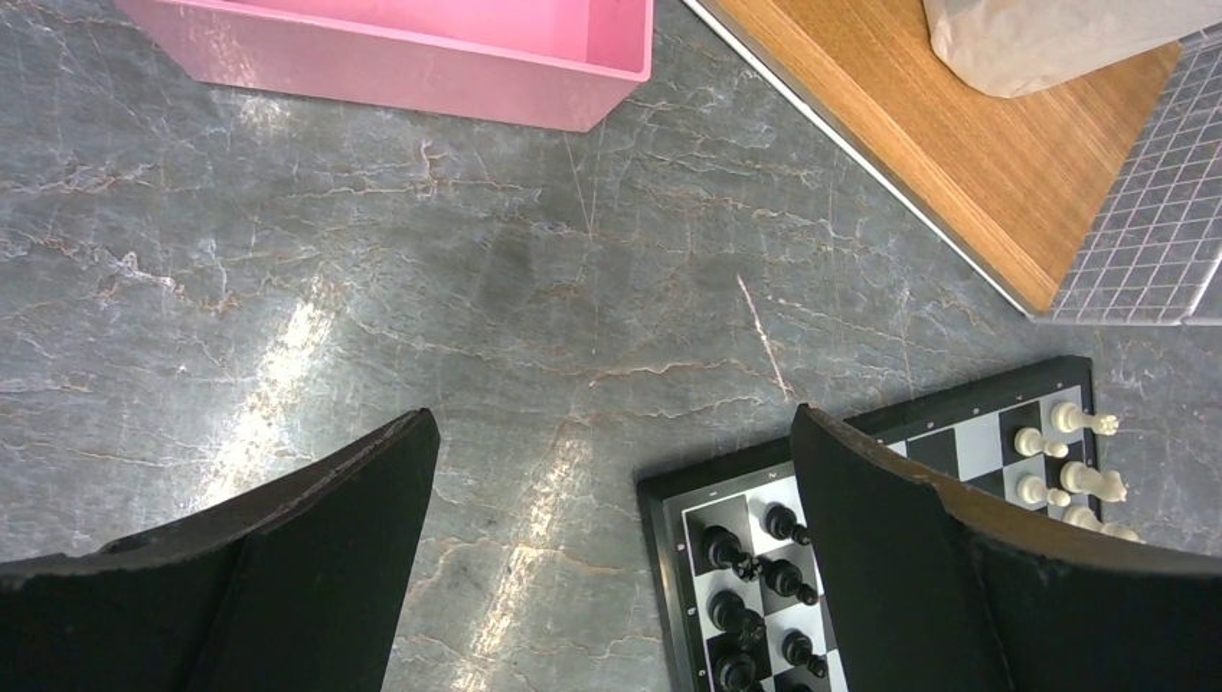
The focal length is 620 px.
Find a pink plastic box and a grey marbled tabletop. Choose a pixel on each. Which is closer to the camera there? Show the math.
Pink plastic box: at (433, 58), depth ≈ 18.9 cm
Grey marbled tabletop: at (288, 289), depth ≈ 23.7 cm
Compare the depths: 18.9 < 23.7
Answer: pink plastic box
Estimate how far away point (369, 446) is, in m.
0.115
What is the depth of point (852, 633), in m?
0.111
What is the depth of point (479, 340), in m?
0.262
